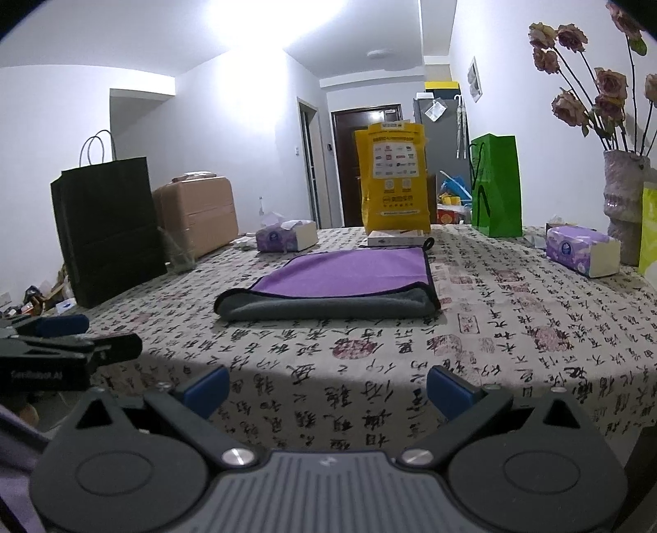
Input: Estimate the camera's range to the point at [274, 241]. I need it in mm. Digits only.
Output: 753
Input: depth of the point at [333, 79]
I need it in mm. Digits only.
Output: 4015
Input: How far off is the point at [507, 165] from whoever took this picture, in mm? Digits only.
Output: 616
Input: Answer this for the image: the point at [222, 131] closer to the camera than the point at [536, 121]? Reply YES or NO.
Output: NO.
Input: Guess how far the point at [170, 379] is from the lens. I need it in mm. Digits only.
Output: 325
Input: Could you estimate how far the point at [507, 356] is from the camera, in mm? Digits only.
Output: 243
Input: how far apart the point at [222, 131] and the point at [274, 241]
I need it in mm. Digits only.
Output: 2985
